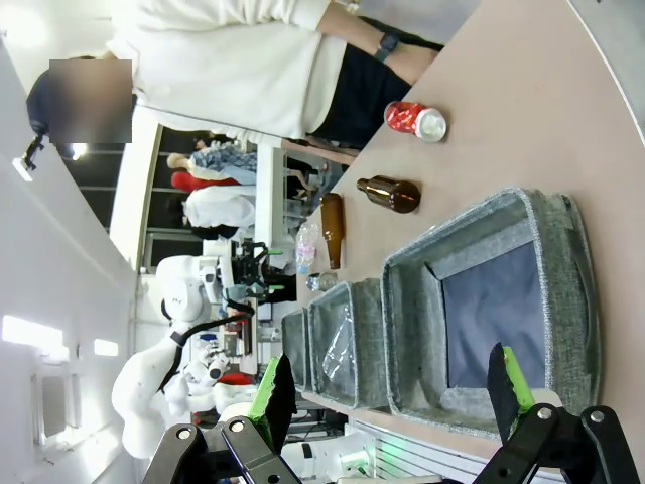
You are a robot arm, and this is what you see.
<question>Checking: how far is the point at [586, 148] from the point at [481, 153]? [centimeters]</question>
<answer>16.4</answer>
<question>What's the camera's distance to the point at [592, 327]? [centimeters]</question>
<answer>24.6</answer>
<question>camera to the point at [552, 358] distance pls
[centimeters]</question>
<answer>23.2</answer>
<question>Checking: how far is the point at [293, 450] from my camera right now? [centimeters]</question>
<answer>96.4</answer>
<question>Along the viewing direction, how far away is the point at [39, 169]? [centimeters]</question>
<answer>217.0</answer>
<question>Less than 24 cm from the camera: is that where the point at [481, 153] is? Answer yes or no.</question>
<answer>no</answer>
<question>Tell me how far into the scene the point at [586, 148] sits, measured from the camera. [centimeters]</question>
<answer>27.1</answer>
